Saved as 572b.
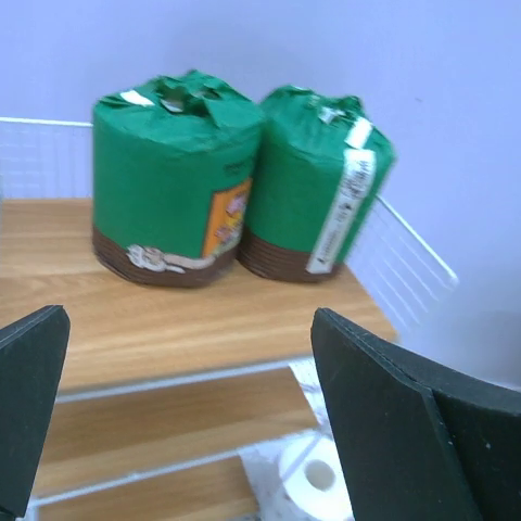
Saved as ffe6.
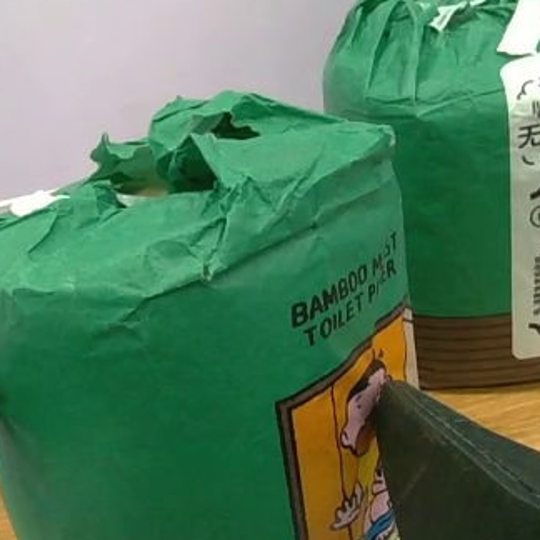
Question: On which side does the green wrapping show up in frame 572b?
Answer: left

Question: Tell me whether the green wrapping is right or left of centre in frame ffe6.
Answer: left

